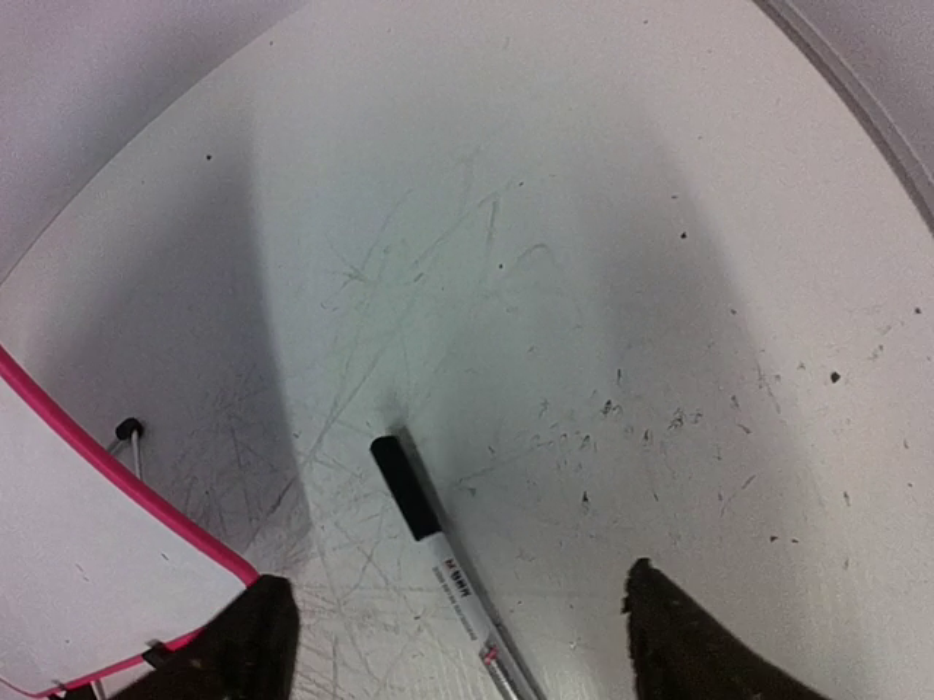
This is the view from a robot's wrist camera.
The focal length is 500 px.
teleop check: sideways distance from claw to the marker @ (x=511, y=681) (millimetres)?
right by 18 millimetres
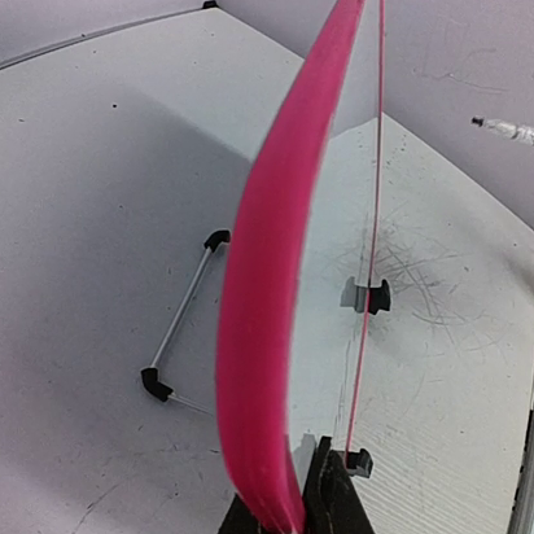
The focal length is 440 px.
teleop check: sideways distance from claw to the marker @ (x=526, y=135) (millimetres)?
right by 131 millimetres
